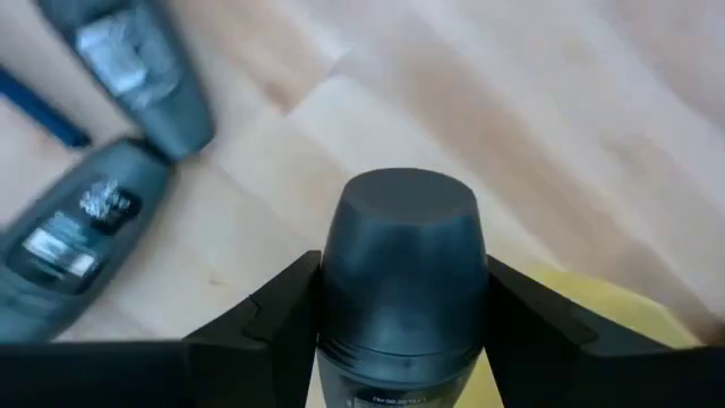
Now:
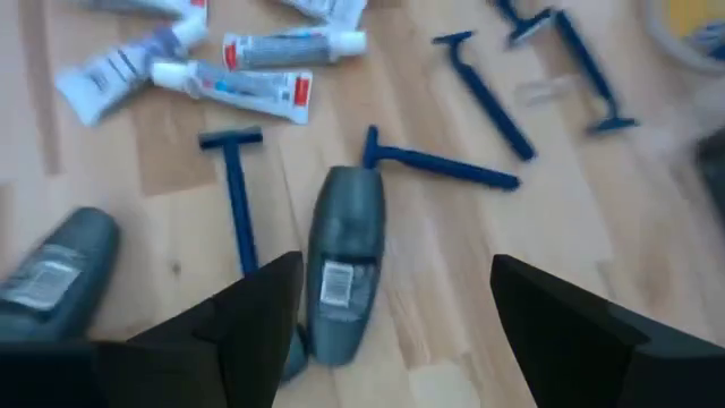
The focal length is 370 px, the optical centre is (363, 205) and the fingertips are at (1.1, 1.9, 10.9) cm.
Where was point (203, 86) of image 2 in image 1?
out of view
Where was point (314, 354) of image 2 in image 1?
[165, 157]
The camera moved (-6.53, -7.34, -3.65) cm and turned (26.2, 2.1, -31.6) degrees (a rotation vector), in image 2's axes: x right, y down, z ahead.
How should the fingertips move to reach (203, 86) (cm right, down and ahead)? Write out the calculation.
Same point in image 1: out of view, so can't triangulate
Depth by eye: about 23.8 cm
Right of the camera = (x - centre x) * depth / focal length = (203 - 363) * 23.8 / 370 = -10.3 cm
Down from the camera = (y - centre y) * depth / focal length = (86 - 205) * 23.8 / 370 = -7.7 cm
Offset = (right, down, depth) - fingertips = (-10.3, -7.7, 23.8) - (1.1, 1.9, 10.9) = (-11.4, -9.6, 12.9) cm
Between the fingers? no
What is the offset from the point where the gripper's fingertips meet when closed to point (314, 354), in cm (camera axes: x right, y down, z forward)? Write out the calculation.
Same point in image 1: (165, 157)
Lens distortion: small
Without the rotation = (165, 157) rotated by (-26.2, -2.1, 31.6) degrees = (161, 219)
Disparity in x = 161 - 314 = -153 px
Pixels from centre = 161 - 363 = -202 px
Depth = (focal length * move right - pixels from centre * move ahead) / disparity = (370 * (-6.53) - (-202) * (-3.65)) / (-153) = (-2416.1 - 737.3) / (-153) = -3153.4 / (-153) = 20.6 cm
Right of the camera = (x - centre x) * depth / focal length = (314 - 363) * 20.6 / 370 = -2.7 cm
Down from the camera = (y - centre y) * depth / focal length = (354 - 205) * 20.6 / 370 = 8.3 cm
Offset = (right, down, depth) - fingertips = (-2.7, 8.3, 20.6) - (1.1, 1.9, 10.9) = (-3.8, 6.4, 9.7) cm
Between the fingers? no
